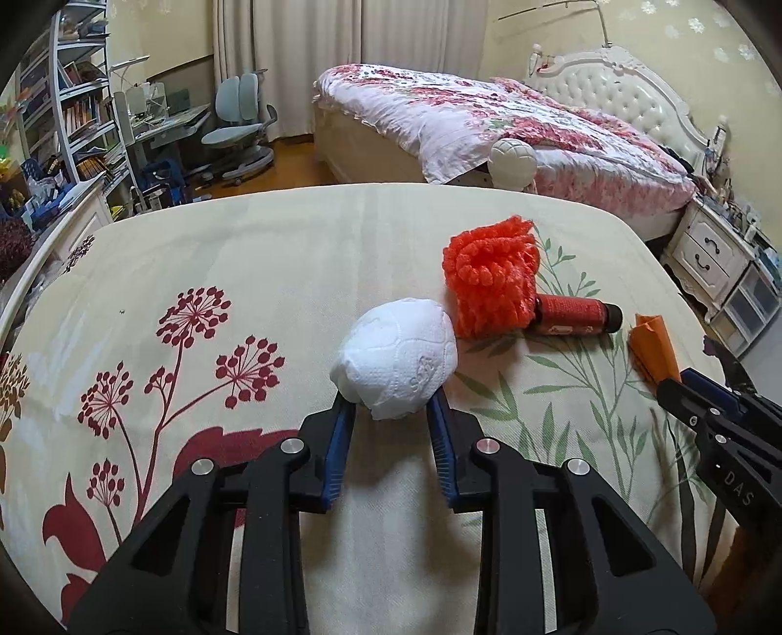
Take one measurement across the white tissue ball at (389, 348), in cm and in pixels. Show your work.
Actual size ≈ 3.7 cm
Edge pixels: (357, 320), (436, 389)
Size in pixels = √((436 − 357)² + (389 − 320)²) = 105 px
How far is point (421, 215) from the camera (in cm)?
24.6
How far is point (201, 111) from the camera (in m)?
1.41
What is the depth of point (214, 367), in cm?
14.2
